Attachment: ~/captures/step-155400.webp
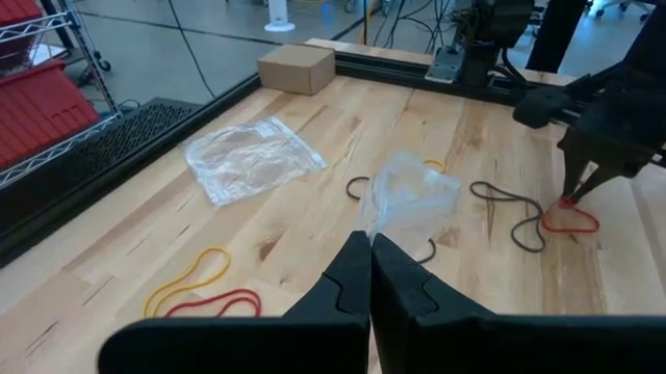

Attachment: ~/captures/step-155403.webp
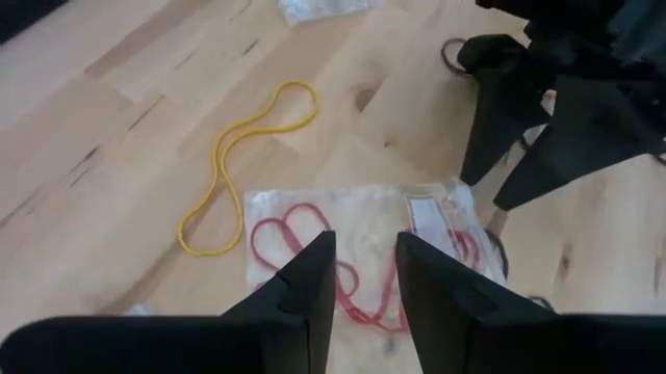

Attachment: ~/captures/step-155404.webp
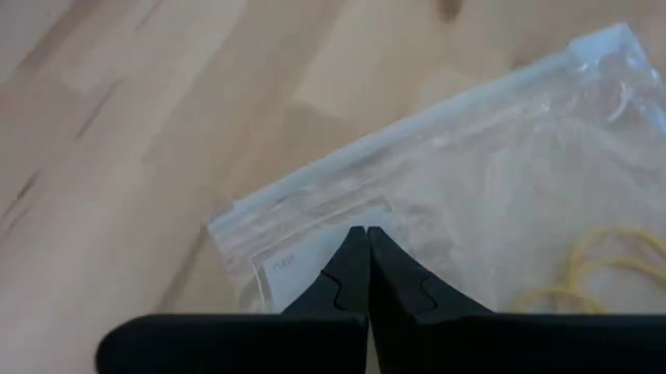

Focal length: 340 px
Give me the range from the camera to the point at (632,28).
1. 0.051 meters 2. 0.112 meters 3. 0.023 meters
2. 0.112 meters
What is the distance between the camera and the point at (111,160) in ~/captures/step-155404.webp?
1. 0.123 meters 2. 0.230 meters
1. 0.123 meters
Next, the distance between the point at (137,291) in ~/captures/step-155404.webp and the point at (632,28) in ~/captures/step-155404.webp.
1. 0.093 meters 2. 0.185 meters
2. 0.185 meters
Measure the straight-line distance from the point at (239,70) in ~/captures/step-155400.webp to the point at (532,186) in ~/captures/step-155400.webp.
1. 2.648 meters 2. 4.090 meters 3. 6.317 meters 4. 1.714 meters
1. 2.648 meters
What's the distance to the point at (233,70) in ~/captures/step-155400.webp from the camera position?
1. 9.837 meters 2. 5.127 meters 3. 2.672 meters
3. 2.672 meters
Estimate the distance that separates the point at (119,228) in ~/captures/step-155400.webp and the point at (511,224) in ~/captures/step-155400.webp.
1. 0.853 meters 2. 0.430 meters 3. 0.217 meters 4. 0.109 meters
2. 0.430 meters
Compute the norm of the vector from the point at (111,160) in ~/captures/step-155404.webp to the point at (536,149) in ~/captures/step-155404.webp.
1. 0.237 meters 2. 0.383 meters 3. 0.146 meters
3. 0.146 meters
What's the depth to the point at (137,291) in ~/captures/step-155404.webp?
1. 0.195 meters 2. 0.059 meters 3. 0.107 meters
3. 0.107 meters
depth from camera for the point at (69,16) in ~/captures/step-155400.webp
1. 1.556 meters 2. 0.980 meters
2. 0.980 meters
